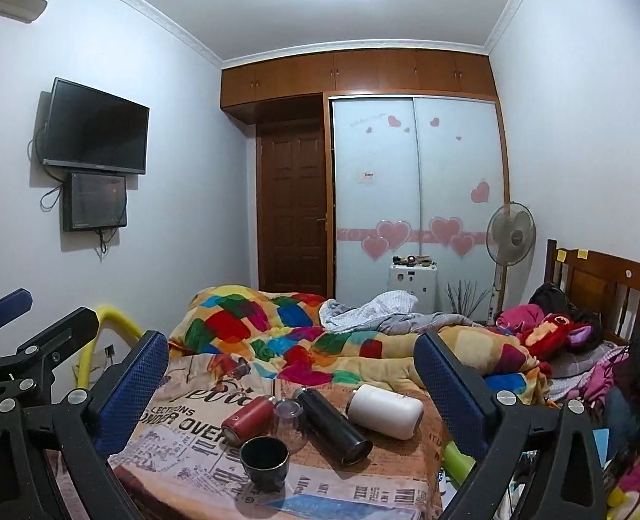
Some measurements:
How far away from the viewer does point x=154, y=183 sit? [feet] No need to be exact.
6
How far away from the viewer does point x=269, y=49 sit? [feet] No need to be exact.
7
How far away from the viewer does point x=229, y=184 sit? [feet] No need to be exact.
9
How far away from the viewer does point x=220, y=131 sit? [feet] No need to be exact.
8
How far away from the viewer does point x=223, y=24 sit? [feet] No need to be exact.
5
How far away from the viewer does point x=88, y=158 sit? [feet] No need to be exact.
3
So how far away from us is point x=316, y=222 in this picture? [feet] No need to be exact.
10
